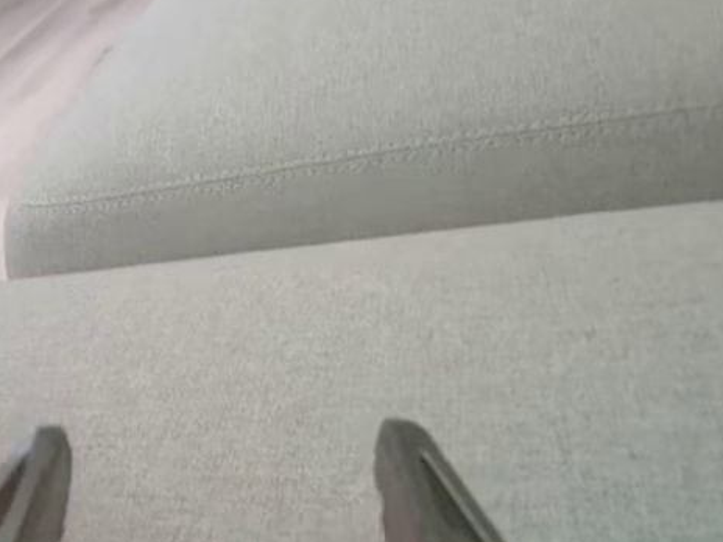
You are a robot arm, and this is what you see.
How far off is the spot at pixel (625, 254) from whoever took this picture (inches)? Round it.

It's about 11 in away.

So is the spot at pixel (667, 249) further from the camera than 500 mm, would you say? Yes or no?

no

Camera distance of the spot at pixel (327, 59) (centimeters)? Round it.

52 cm or so.

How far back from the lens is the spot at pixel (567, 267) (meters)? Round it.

It's roughly 0.28 m from the lens.

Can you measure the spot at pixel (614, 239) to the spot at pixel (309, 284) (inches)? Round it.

Best guess: 4 in.

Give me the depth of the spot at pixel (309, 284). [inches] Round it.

The spot at pixel (309, 284) sits about 12 in away.

